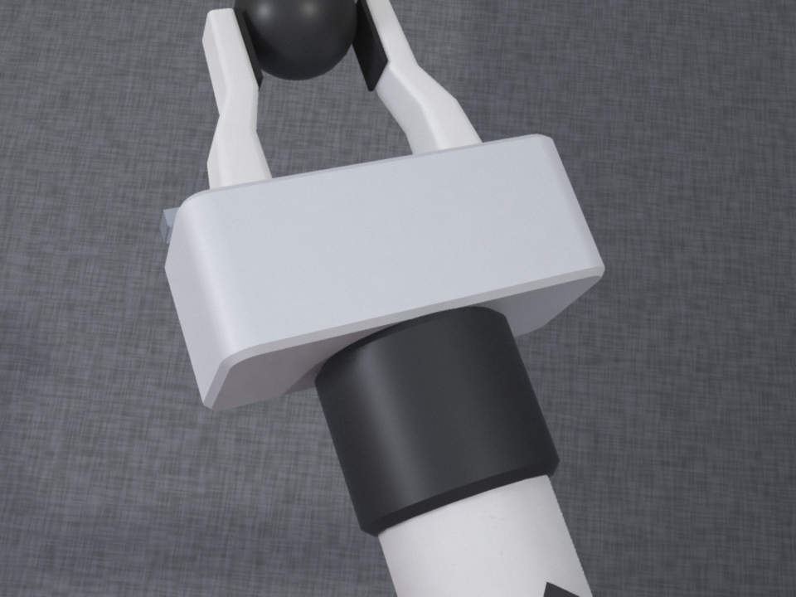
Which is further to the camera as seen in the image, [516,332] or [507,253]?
[516,332]

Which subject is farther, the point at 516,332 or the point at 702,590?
the point at 702,590

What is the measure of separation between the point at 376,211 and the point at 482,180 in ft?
0.119

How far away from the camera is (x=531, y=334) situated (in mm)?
1258

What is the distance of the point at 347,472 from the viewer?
0.294 metres

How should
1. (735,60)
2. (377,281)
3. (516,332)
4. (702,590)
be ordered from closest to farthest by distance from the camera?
(377,281) < (516,332) < (702,590) < (735,60)

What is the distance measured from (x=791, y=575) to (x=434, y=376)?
40.40 inches

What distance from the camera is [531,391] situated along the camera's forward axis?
11.74 inches

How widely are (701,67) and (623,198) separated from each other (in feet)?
0.747

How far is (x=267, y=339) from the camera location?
0.889 ft

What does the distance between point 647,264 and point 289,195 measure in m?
1.059

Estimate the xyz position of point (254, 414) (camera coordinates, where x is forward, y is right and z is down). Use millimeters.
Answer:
(1221, -169, 137)

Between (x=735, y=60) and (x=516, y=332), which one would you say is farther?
(x=735, y=60)

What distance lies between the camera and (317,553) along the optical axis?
3.830 feet

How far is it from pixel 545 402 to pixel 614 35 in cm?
52.7

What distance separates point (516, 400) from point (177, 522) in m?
0.962

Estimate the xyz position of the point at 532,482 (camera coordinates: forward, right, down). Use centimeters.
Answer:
(28.5, 3.7, 5.1)

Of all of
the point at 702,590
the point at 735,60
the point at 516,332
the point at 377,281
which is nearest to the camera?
the point at 377,281

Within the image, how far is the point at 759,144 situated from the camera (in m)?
1.349

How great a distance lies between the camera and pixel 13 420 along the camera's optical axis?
1.216 m

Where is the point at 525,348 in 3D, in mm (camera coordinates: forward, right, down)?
(1252, 154, 61)

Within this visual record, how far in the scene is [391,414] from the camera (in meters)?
0.280

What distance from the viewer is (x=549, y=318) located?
348mm
